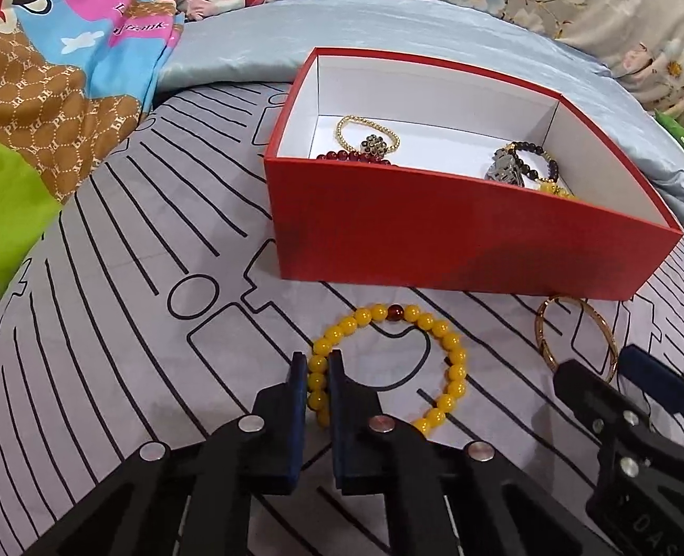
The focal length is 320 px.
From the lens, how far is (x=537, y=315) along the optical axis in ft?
0.480

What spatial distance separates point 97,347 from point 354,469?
131 mm

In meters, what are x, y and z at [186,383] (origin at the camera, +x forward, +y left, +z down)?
(0.117, 0.063, 0.044)

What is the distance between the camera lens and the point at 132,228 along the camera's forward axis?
16.5cm

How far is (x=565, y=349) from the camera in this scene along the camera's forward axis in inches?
5.32

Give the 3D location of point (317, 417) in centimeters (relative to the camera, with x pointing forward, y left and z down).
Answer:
(11.5, 0.9, 5.3)

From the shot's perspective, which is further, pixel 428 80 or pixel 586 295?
pixel 428 80

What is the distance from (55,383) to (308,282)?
140 millimetres

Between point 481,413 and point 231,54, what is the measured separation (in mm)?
400

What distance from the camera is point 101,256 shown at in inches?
5.96

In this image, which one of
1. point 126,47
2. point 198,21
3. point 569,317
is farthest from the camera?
point 198,21

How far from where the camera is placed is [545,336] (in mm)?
139

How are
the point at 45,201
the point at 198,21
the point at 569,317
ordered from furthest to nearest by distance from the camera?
1. the point at 198,21
2. the point at 45,201
3. the point at 569,317

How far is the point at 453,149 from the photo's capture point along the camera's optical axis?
0.236 meters

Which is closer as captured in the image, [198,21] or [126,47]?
[126,47]

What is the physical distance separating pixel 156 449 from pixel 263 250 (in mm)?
116

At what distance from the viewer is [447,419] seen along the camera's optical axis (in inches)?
4.58

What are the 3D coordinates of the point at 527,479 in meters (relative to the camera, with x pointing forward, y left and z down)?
(0.056, -0.045, 0.047)

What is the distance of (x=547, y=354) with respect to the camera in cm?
13.4

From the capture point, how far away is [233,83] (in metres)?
0.310

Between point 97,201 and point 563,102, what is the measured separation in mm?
396

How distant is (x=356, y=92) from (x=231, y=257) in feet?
0.588
